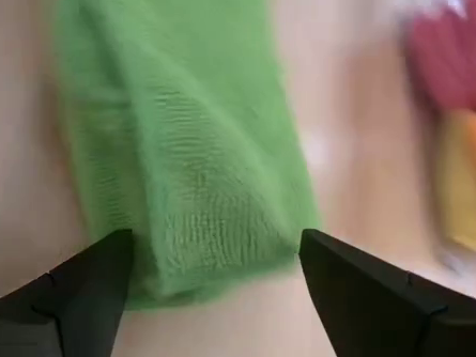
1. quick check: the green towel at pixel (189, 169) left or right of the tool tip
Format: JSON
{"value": "left"}
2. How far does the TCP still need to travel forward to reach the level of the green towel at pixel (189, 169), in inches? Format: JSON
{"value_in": 1.0}
